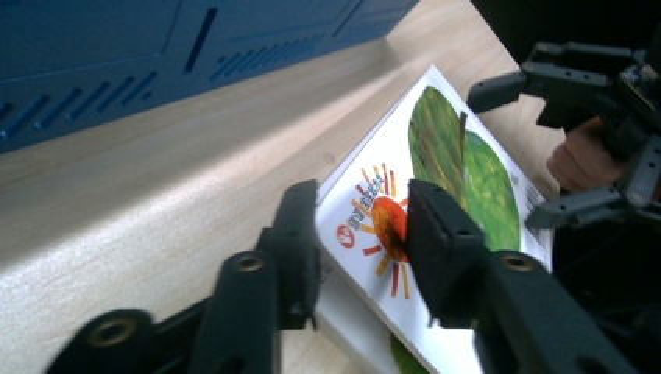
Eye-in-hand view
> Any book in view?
yes
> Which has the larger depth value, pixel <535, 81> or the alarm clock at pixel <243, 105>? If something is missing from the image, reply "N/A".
N/A
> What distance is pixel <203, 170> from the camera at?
11.2 cm
